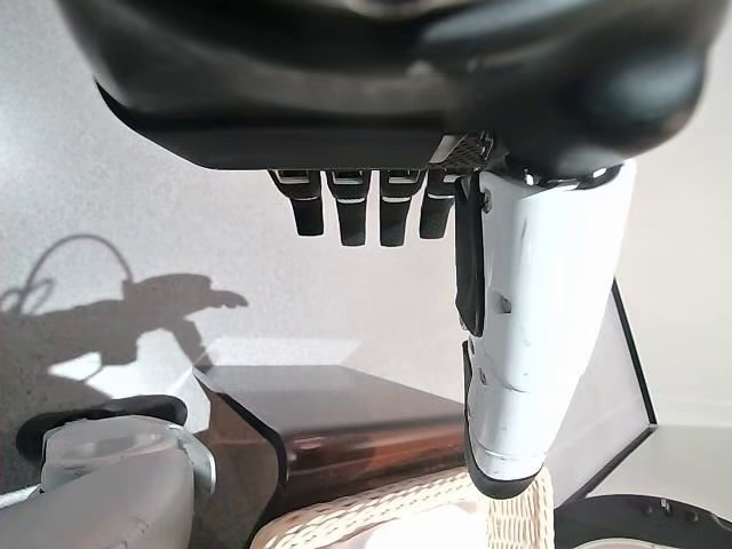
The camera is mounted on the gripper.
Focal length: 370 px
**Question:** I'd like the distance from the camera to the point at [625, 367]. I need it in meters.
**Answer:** Looks like 1.43 metres.

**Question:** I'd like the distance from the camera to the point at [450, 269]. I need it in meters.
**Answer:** Looks like 0.97 metres.

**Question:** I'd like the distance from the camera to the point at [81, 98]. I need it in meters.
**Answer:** Looks like 0.56 metres.

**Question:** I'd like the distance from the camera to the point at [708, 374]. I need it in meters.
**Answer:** Looks like 1.31 metres.

